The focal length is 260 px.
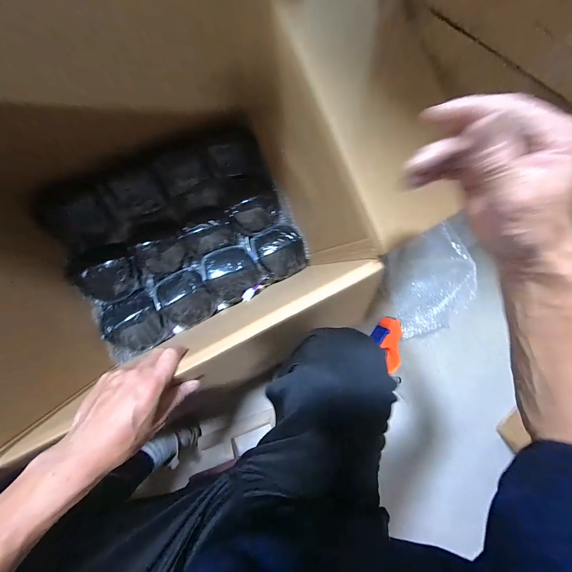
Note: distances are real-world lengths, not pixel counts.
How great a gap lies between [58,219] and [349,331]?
646 mm

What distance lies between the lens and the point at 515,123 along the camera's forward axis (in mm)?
162

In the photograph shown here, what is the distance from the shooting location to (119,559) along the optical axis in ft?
1.020

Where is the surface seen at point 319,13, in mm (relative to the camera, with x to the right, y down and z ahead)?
(43, -348, 328)

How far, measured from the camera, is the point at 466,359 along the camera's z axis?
0.834 meters

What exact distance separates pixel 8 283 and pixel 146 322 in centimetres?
23.8

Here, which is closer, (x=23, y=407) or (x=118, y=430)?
(x=118, y=430)

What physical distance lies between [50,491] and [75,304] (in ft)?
1.407

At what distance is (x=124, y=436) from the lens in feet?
0.841

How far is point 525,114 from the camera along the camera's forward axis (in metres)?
0.163

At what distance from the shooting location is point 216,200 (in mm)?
639

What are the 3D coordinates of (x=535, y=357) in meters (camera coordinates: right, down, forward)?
(0.244, 0.069, 0.251)

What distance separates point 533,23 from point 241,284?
25.59 inches

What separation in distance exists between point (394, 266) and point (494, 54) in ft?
1.553

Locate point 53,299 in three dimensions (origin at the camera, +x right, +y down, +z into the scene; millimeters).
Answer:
(-456, 26, 503)

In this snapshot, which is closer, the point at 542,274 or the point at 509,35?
the point at 542,274

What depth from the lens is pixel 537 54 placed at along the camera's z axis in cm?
36.1

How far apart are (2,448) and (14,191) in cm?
46.0

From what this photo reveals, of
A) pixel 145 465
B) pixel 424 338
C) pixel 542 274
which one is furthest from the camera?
pixel 424 338

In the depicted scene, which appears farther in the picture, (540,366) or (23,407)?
(23,407)

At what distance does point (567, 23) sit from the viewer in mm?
323

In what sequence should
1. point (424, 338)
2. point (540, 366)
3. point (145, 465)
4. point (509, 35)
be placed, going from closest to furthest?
point (540, 366)
point (509, 35)
point (145, 465)
point (424, 338)

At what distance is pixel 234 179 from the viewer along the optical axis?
0.634 m
